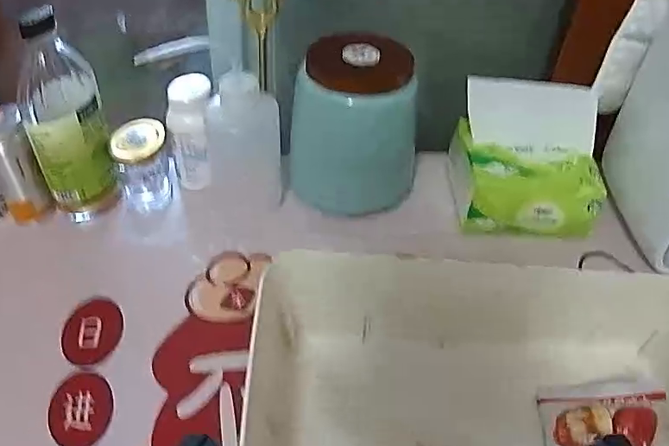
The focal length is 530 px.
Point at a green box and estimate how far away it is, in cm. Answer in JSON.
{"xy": [505, 188], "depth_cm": 43.4}
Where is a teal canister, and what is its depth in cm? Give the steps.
Location: (351, 161)
Edge pixels: (292, 122), (415, 126)
Size in the image = √((415 - 292)² + (126 - 122)²) = 123 px
True size ≈ 10.1 cm
Depth = focal length · true size / size in the image = 530 · 10.1 / 123 = 43.5 cm
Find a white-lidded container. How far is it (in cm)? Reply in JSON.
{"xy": [241, 118], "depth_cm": 37.8}
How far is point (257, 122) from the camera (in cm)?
38.9
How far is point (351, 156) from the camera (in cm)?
41.3
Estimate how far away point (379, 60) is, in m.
0.390
